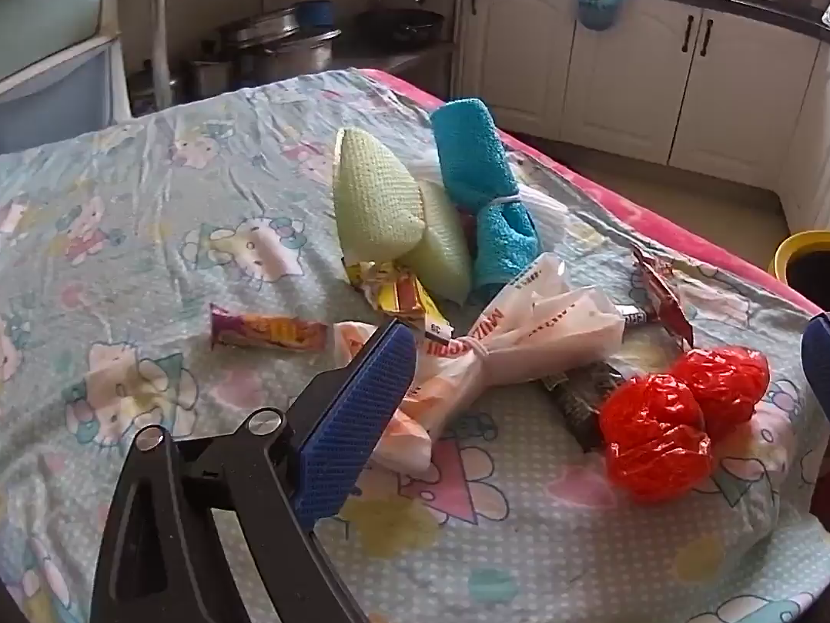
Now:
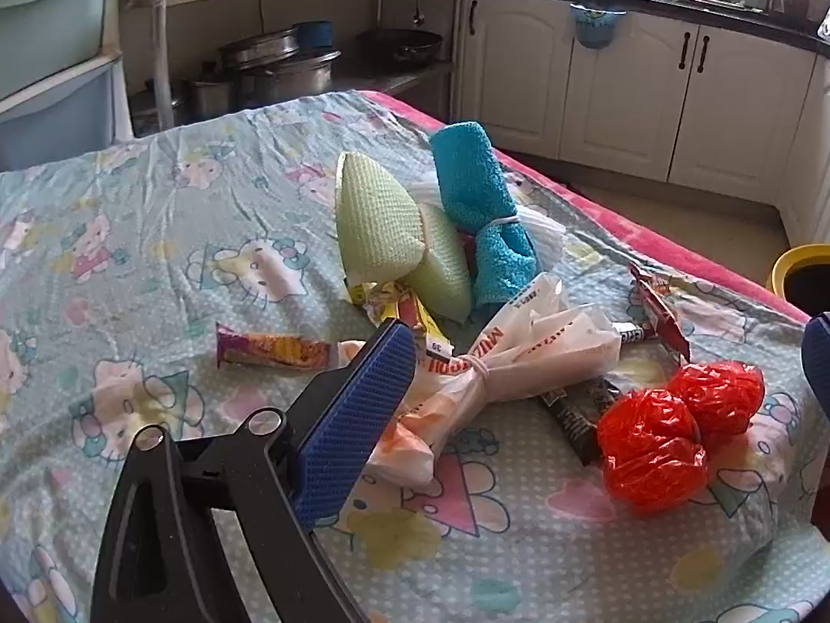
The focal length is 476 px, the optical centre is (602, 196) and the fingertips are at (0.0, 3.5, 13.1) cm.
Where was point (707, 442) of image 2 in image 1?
[712, 429]
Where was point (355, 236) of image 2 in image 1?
[353, 215]
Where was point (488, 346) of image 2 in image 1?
[488, 328]
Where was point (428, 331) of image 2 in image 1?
[427, 312]
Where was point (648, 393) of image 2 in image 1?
[652, 378]
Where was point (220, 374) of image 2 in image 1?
[214, 356]
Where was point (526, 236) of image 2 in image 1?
[527, 216]
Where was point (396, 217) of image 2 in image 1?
[395, 195]
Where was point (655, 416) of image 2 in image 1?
[659, 402]
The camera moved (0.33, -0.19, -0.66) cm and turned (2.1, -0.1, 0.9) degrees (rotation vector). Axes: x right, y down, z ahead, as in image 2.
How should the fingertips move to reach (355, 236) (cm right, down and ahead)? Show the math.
In image 1: (353, 215)
Lens distortion: too large to triangulate
Estimated depth: about 22.5 cm
Right of the camera: about -12.9 cm
Down from the camera: about 2.1 cm
From the fingertips = (right, down, depth) - fingertips = (-12.9, 2.1, 22.5) - (0.0, 3.5, 13.1) = (-12.9, -1.4, 9.4) cm
Between the fingers? no
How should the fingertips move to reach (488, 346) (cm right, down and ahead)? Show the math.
In image 1: (488, 328)
Lens distortion: small
Without the rotation = (488, 328) rotated by (-2.1, 0.1, -0.9) degrees = (490, 349)
Disparity in y = 349 - 346 = 3 px, too small to triangulate
Estimated depth: about 25.2 cm
Right of the camera: about -6.4 cm
Down from the camera: about 8.5 cm
From the fingertips = (right, down, depth) - fingertips = (-6.4, 8.5, 25.2) - (0.0, 3.5, 13.1) = (-6.4, 5.0, 12.1) cm
Between the fingers? no
